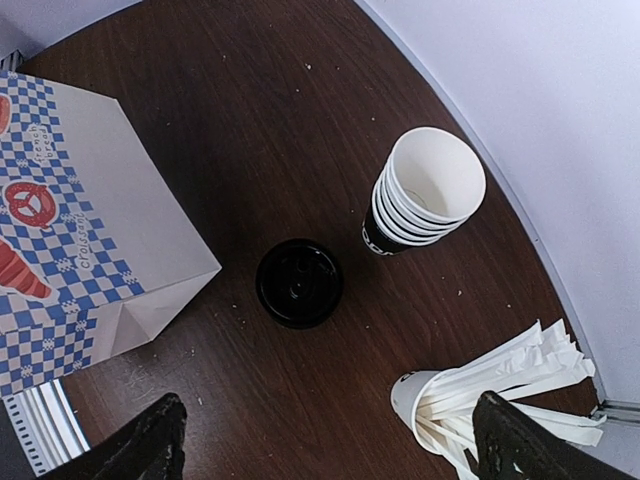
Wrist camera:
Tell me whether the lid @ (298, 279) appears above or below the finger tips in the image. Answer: Above
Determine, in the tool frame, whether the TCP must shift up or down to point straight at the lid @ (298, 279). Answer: Down
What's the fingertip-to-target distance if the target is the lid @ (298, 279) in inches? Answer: 10.4 inches
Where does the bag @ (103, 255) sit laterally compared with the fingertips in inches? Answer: Left 6.6 inches
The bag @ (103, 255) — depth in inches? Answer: 8.5 inches
